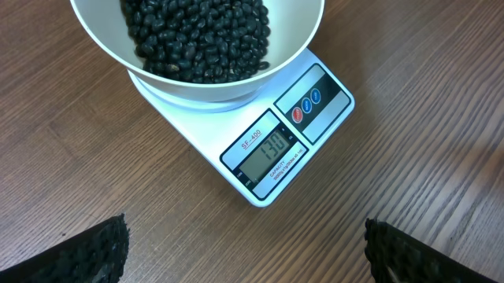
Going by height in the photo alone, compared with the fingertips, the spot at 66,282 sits lower.
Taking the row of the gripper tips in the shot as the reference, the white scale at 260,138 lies above it.
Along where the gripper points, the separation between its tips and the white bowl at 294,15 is 6.6 in.
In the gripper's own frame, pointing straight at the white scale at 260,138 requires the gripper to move down.
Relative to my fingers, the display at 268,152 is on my right.
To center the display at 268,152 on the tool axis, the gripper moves 0.6 in right and 1.6 in down.
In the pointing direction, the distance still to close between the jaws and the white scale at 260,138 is 5.6 in.
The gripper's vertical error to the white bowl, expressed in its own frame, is 2.9 in up.
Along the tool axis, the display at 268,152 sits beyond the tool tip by 5.4 in.
